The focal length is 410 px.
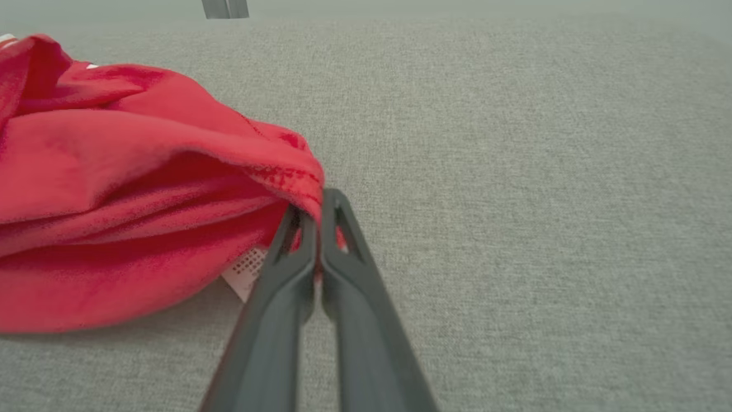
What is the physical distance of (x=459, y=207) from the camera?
205mm

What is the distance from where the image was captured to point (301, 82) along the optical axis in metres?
0.270

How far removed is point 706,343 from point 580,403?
58 mm

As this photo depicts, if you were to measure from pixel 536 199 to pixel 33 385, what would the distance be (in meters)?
0.232

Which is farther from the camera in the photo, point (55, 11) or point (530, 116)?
point (55, 11)

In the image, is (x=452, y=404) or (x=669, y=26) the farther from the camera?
(x=669, y=26)

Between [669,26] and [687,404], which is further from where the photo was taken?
[669,26]

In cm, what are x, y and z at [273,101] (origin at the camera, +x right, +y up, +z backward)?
(-5.9, 6.8, -25.4)

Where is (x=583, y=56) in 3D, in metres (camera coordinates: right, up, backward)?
(0.156, 0.108, -0.309)

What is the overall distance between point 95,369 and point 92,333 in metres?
0.015

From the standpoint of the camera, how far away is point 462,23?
1.137ft

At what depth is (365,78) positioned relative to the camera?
0.909 ft

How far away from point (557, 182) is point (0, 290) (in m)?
0.256

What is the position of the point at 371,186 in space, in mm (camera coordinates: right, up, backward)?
(3, 10, -210)

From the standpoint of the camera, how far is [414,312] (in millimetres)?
171

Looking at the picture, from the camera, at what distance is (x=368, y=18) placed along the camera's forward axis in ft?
1.184

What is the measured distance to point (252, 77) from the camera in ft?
0.897

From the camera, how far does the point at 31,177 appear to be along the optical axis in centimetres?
12.2

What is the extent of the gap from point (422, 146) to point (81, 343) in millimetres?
188

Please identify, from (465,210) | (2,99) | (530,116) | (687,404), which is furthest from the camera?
(530,116)

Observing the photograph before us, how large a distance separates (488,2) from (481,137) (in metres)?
0.486

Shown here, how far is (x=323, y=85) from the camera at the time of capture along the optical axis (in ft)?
0.879

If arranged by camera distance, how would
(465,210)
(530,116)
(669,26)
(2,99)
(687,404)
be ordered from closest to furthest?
(2,99) → (687,404) → (465,210) → (530,116) → (669,26)
